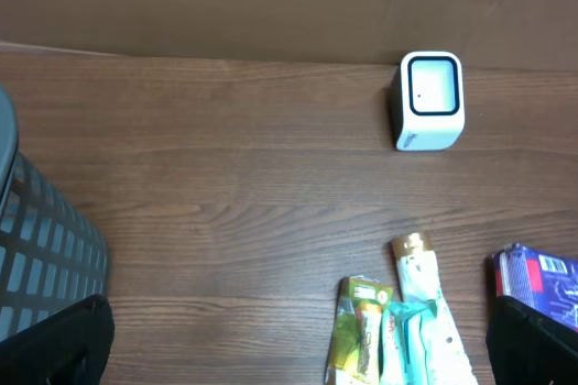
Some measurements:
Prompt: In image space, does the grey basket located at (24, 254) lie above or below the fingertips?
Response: Above.

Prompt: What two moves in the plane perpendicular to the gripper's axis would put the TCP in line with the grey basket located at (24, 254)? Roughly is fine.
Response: 8 inches to the left; 3 inches down.

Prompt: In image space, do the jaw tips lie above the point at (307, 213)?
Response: No.

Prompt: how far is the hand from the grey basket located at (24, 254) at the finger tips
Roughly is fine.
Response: 10 inches.

